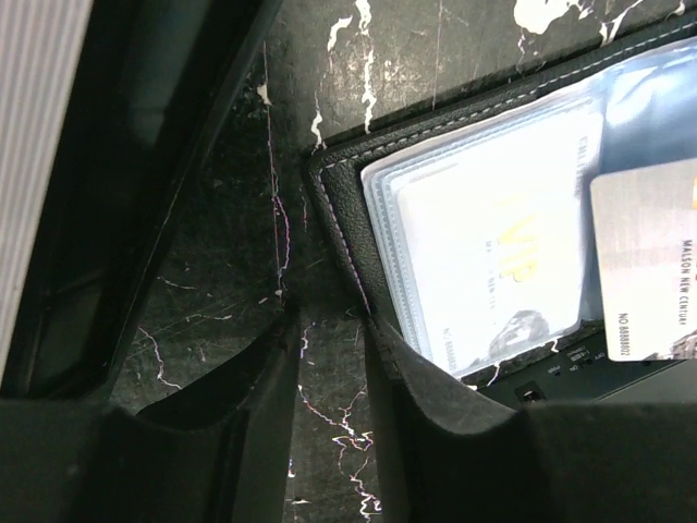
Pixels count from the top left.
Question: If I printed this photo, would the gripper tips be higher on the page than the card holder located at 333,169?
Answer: no

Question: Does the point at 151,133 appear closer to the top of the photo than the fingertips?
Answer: yes

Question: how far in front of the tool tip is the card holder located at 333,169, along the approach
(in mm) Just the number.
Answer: 9

